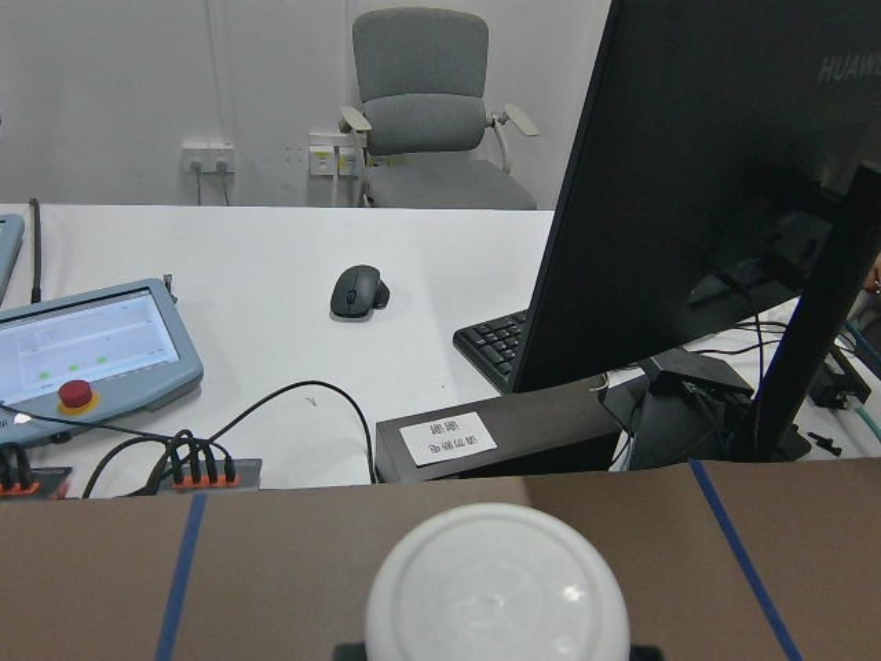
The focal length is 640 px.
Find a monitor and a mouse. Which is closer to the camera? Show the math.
Monitor: pixel (720, 193), depth ≈ 49.8 cm
Mouse: pixel (359, 289), depth ≈ 84.8 cm
Depths: 49.8 < 84.8
Closer to the camera: monitor
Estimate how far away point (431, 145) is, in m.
2.116
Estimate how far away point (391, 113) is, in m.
2.021
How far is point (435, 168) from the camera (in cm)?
204.2
